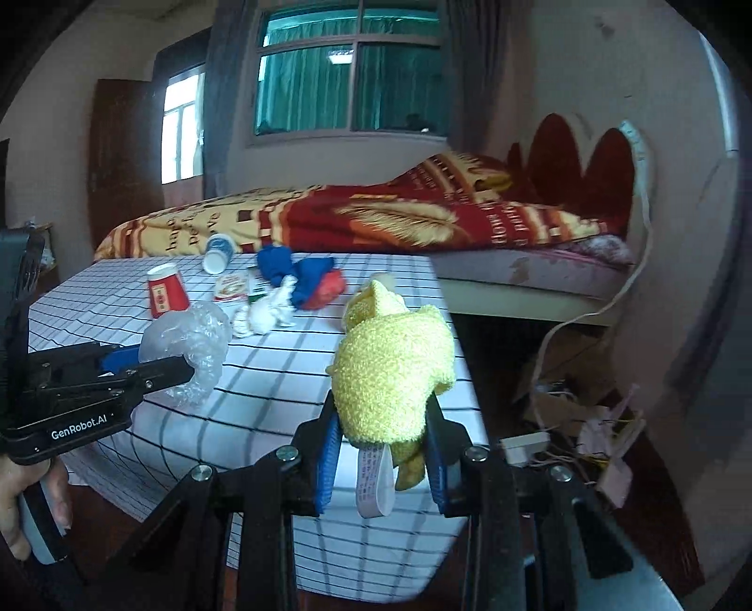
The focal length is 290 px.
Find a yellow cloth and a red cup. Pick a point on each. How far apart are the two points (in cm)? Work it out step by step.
Yellow cloth: at (395, 355), depth ≈ 9.8 cm
Red cup: at (168, 295), depth ≈ 31.9 cm
Offset across the image ≈ 30.0 cm
Depth offset = 31.9 − 9.8 = 22.1 cm
Straight-line distance = √(offset across the image² + depth offset²) = √(30.0² + 22.1²) = 37.3 cm
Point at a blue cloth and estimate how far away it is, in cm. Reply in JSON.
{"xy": [275, 263], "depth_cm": 37.1}
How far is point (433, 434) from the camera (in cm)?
8.6
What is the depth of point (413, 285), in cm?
46.7
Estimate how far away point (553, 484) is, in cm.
6.0
